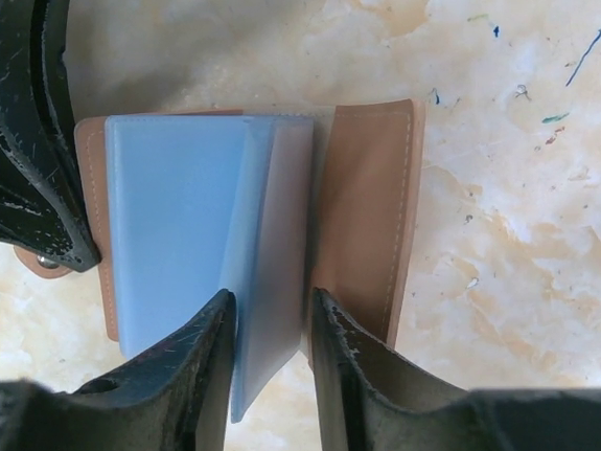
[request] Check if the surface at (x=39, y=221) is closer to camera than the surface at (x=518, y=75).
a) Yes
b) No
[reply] a
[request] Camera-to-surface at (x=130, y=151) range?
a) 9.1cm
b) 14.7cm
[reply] b
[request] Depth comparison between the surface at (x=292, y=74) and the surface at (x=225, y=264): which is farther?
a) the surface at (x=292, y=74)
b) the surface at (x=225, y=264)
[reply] a
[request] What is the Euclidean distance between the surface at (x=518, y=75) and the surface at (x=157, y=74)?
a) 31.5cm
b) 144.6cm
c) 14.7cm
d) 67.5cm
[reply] c
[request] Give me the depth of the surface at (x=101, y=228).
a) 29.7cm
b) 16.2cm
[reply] b
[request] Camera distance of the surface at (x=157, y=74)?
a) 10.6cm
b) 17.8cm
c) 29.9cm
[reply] b
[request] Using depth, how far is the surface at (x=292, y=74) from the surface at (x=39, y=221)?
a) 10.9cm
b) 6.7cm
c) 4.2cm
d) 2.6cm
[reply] a
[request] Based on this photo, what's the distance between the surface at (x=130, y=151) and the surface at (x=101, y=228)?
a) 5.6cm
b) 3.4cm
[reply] b
